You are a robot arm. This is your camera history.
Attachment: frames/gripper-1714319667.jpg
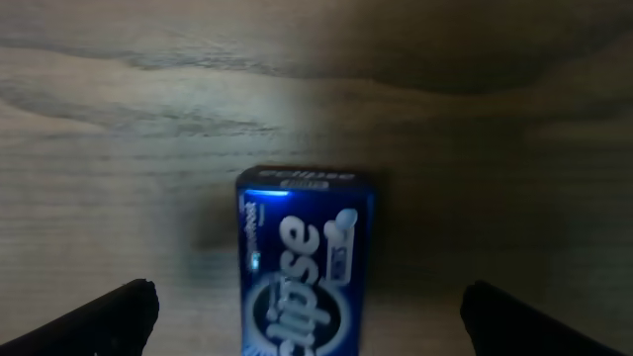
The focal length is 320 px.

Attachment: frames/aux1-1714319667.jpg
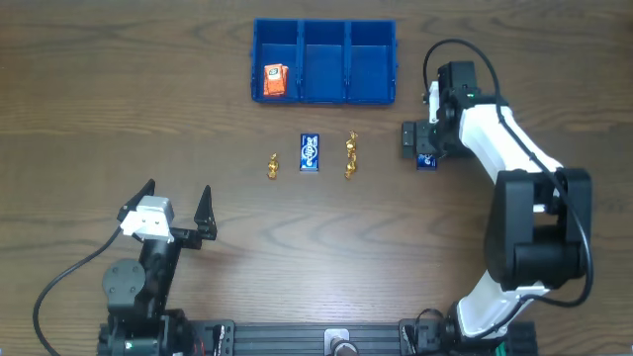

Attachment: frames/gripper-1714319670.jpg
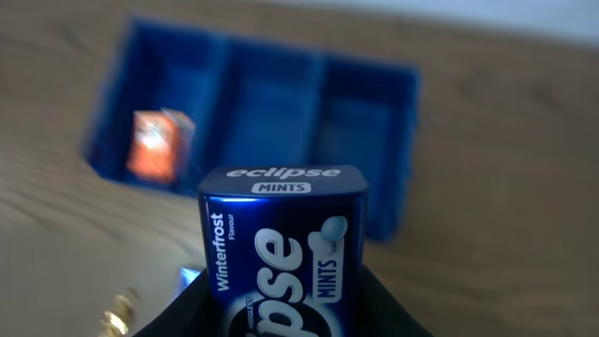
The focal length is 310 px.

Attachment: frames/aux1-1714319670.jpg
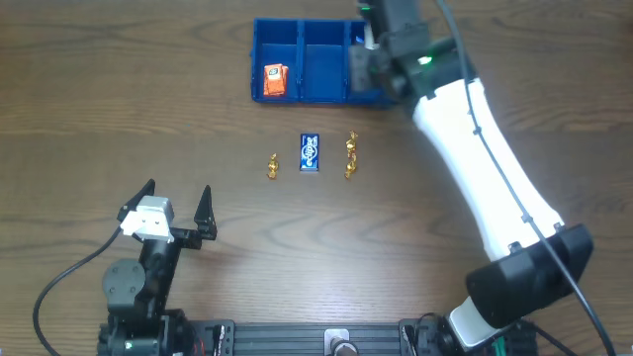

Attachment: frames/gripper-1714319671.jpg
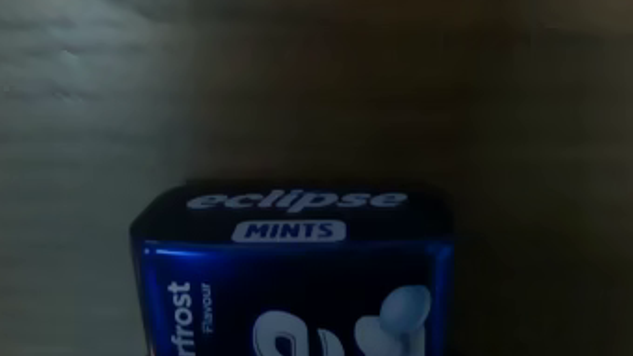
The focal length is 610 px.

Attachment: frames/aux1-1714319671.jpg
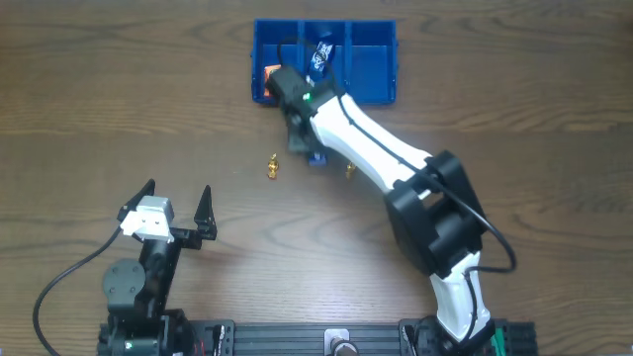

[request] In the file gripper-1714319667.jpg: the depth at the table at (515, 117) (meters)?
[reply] The table at (515, 117) sits about 0.104 m away.
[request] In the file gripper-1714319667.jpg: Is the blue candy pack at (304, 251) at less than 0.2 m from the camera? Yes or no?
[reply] yes
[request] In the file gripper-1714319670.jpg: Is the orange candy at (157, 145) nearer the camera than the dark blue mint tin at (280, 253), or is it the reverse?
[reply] It's the dark blue mint tin.
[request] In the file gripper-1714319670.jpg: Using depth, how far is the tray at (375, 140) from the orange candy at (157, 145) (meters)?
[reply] Looks like 0.236 m.
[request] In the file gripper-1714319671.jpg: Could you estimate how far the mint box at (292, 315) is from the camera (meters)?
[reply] 0.071 m or so.
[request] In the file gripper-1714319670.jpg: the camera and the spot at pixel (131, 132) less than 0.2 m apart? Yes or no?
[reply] no
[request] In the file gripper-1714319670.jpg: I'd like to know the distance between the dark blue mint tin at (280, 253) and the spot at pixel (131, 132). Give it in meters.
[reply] That's roughly 0.330 m.
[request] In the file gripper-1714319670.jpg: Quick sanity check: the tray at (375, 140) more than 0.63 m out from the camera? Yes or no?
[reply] no
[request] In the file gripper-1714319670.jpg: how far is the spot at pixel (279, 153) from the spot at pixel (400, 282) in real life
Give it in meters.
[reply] That's roughly 0.192 m.
